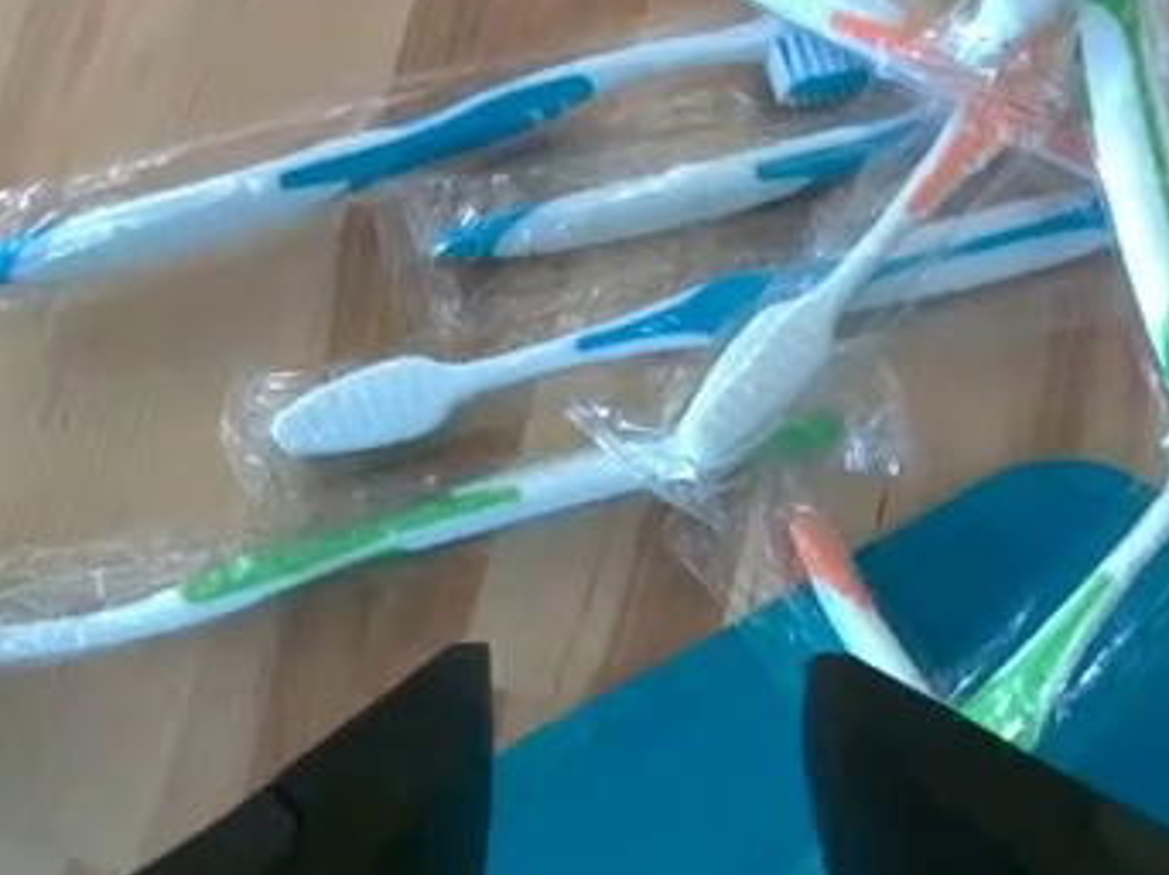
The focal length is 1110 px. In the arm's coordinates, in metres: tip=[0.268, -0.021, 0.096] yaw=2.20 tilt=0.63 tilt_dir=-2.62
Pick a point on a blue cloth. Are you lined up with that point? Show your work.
Blue cloth: at (654, 845)
Spot straight below the gripper: (572, 770)
Error right in the image ≈ 0.014 m
Error up in the image ≈ -0.013 m
Image right, in the arm's axes = (cos(yaw), sin(yaw)) = (cos(2.20), sin(2.20)) = (-0.589, 0.808)
Image up, in the arm's axes = (-sin(yaw), cos(yaw)) = (-0.808, -0.589)
Move = error right × image right + error up × image up = 0.014 × (-0.589, 0.808) + (-0.013) × (-0.808, -0.589) = (0.002, 0.019) m
Goal = tip + move = (0.268, -0.021) + (0.002, 0.019) = (0.270, -0.002) m
Length of the move = √(0.002² + 0.019²) = 0.019 m
Lined up (within 0.02 m)? 0.019 < 0.02, so yes
